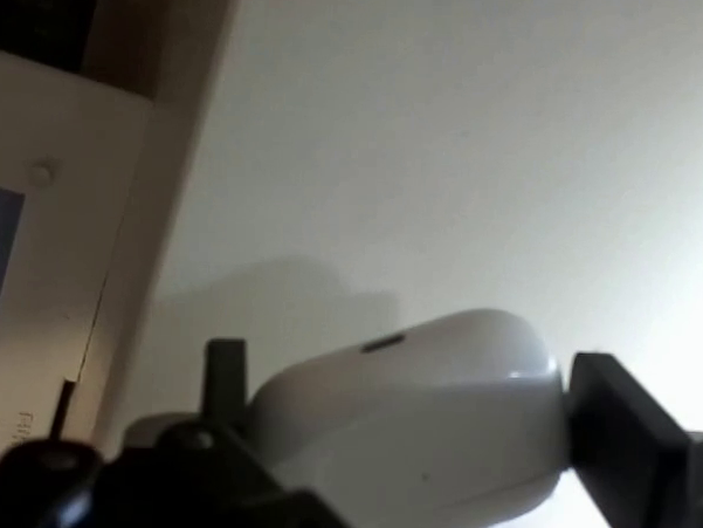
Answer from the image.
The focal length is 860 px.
Q: Please report the distance between the lens and the spot at (436, 165). Report lengths in centimeters. A rough figure will do. Leave out the unit.
A: 20
Q: Work out whether the spot at (512, 66) or the spot at (622, 416) is the more distant one.
A: spot at (512, 66)
Q: Give me the depth of the spot at (632, 500). Report lengths in centimeters. A rough figure will do. Leave out the unit.
A: 14
